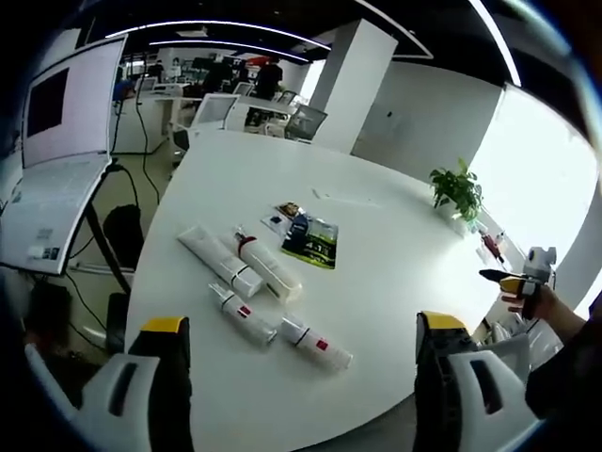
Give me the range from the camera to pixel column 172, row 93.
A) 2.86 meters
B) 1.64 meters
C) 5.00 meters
B)
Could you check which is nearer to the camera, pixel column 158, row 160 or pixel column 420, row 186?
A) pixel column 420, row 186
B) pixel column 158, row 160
A)
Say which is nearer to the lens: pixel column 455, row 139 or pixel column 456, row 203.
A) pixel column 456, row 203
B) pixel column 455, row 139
A)
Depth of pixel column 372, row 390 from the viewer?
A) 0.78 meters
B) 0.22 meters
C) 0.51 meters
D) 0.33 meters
B)
